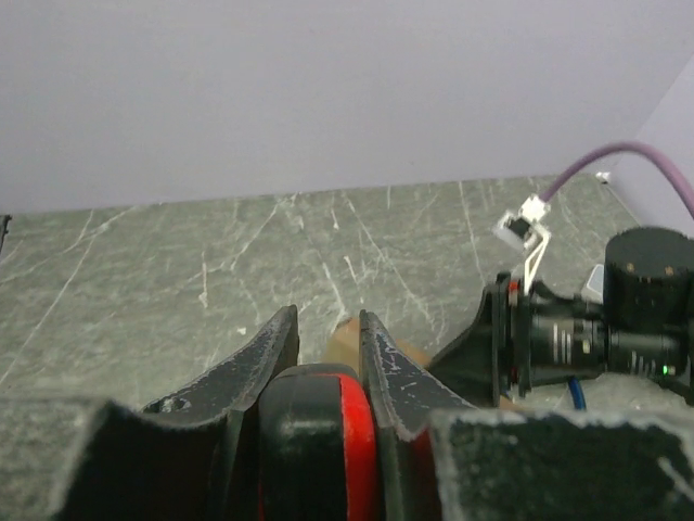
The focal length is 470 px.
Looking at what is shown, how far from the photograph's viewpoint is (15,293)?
25.11 inches

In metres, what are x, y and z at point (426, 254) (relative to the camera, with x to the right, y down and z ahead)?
(0.134, -0.010, 0.786)

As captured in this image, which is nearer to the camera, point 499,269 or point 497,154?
point 499,269

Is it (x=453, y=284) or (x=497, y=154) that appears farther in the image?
(x=497, y=154)

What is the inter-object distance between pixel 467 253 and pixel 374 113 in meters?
0.282

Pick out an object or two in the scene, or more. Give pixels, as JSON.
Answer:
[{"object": "box", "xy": [346, 345]}]

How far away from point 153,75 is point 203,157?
148mm

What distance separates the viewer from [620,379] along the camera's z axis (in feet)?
2.212

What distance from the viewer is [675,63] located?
0.841m

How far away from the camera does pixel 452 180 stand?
923 mm

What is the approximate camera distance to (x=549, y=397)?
63.8cm

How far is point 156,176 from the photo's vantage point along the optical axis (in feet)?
2.461

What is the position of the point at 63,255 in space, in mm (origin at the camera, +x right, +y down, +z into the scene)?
(-417, -7, 688)

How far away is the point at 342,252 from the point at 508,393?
1.379 feet

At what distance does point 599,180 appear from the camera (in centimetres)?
99.6

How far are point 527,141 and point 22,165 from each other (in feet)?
2.804

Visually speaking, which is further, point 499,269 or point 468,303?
point 499,269

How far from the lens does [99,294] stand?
65.4cm
